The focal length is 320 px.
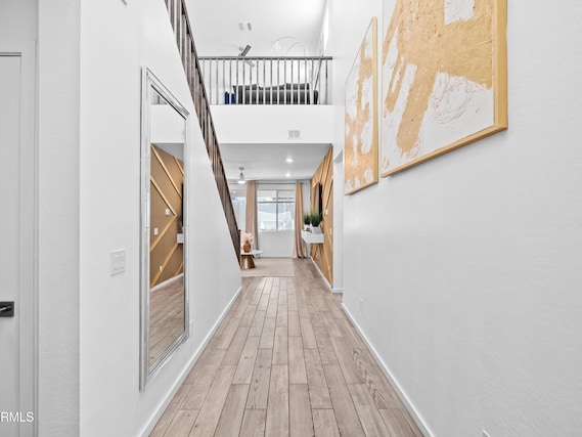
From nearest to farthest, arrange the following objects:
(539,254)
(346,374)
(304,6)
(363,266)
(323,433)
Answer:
(539,254) → (323,433) → (346,374) → (363,266) → (304,6)

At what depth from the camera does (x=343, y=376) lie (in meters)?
2.42

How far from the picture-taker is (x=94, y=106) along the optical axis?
1333mm

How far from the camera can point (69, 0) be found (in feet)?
4.05

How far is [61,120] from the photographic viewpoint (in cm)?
124

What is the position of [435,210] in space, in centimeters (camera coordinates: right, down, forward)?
(74, -4, 162)

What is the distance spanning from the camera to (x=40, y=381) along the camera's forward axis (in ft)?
4.07

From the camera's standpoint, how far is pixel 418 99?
5.70ft

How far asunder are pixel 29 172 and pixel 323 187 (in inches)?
248

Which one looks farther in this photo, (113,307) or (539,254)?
(113,307)

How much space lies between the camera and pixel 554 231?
90 cm

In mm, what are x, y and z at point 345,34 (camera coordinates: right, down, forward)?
(701, -2388, 4099)

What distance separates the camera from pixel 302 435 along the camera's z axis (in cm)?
175

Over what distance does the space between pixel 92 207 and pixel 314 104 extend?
15.3ft

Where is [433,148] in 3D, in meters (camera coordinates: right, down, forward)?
(0.71, -0.35, 1.58)

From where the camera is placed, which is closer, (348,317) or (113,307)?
(113,307)

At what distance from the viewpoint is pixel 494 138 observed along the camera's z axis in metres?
1.15

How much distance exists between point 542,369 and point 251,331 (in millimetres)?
2872

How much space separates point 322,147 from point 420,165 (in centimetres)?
408

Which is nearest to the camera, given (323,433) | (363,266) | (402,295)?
(323,433)

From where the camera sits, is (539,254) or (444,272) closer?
(539,254)

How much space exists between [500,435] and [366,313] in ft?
6.16

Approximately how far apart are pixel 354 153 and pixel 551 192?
8.65 feet
